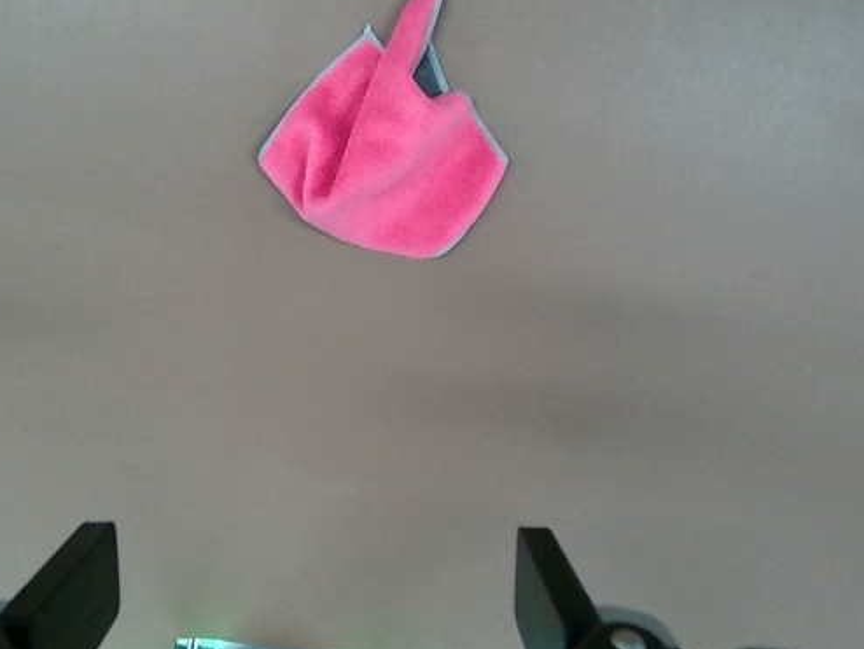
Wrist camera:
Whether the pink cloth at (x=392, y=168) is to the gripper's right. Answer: yes
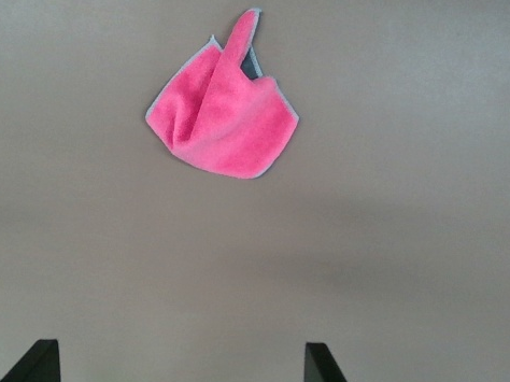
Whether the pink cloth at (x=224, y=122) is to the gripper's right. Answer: yes
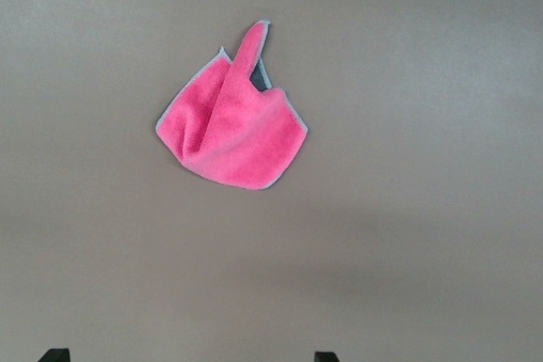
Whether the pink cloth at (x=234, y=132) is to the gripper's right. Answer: yes
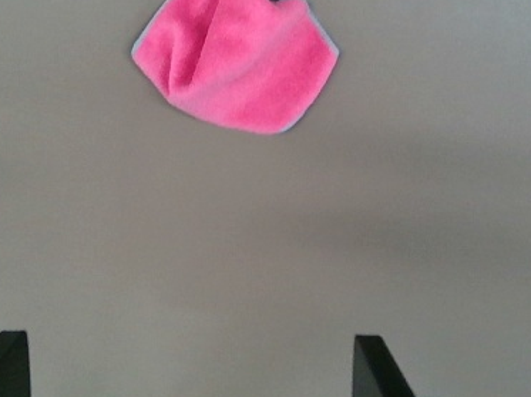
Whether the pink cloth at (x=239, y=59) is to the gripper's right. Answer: yes
